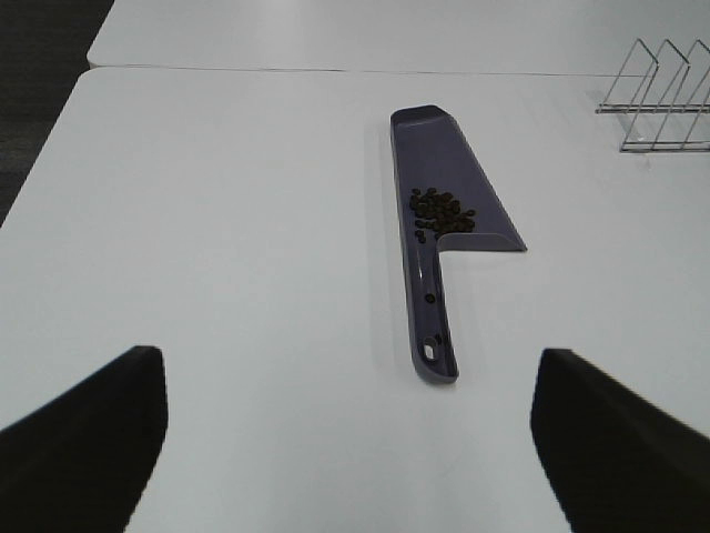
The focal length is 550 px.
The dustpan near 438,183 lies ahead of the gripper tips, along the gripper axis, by 43.1 centimeters.
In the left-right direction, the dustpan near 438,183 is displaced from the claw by 9.2 centimeters right.
